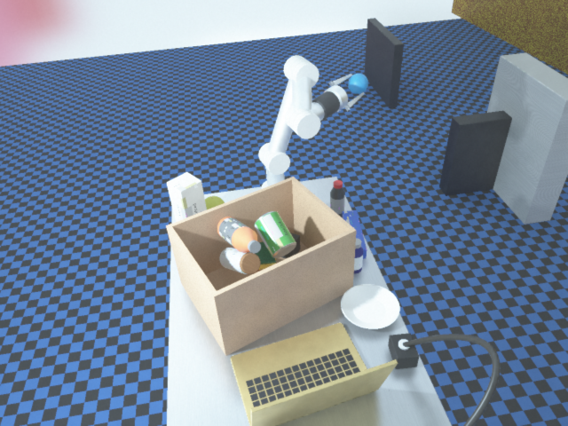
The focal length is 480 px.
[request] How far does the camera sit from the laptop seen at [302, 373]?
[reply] Its depth is about 3.8 feet.
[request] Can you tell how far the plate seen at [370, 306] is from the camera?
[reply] Looks like 4.3 feet.
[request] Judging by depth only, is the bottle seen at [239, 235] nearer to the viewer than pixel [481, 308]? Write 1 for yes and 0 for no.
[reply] 1
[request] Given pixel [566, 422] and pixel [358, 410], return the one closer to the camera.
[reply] Pixel [358, 410] is in front.
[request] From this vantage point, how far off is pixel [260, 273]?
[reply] 3.7 feet, roughly.
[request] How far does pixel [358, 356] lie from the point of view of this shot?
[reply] Pixel [358, 356] sits about 3.8 feet away.
